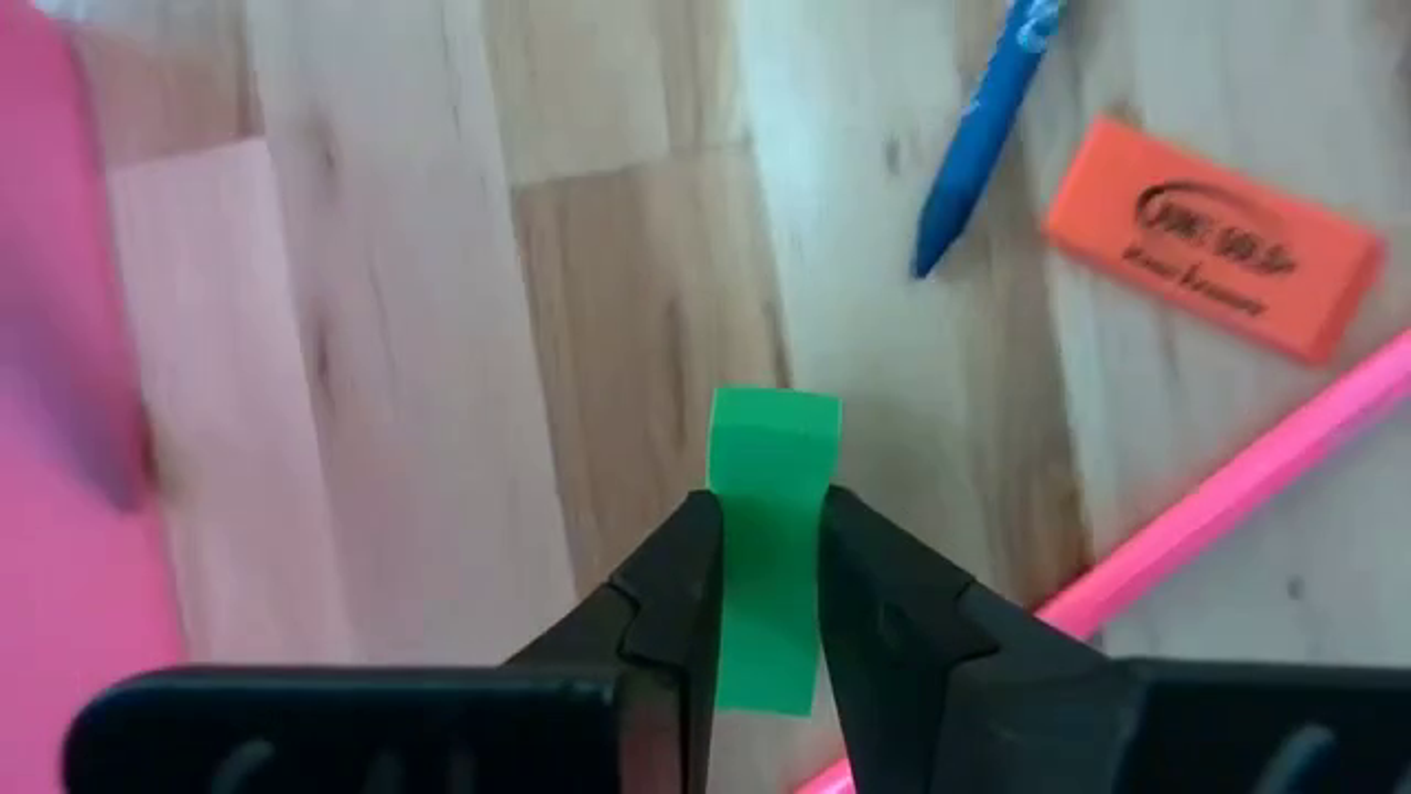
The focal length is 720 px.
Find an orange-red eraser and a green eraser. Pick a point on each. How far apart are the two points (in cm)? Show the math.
Orange-red eraser: pixel (1211, 210), depth ~ 10.8 cm
Green eraser: pixel (770, 497), depth ~ 9.8 cm
Difference across the image ~ 8.1 cm
Depth difference = 10.8 - 9.8 = 1.0 cm
Total distance = sqrt(difference across the image**2 + depth difference**2) = sqrt(8.1**2 + 1.0**2) = 8.2 cm
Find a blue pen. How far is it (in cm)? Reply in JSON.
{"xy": [986, 122], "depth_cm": 11.2}
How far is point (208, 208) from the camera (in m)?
0.132
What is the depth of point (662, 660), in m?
0.061
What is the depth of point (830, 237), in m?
0.119
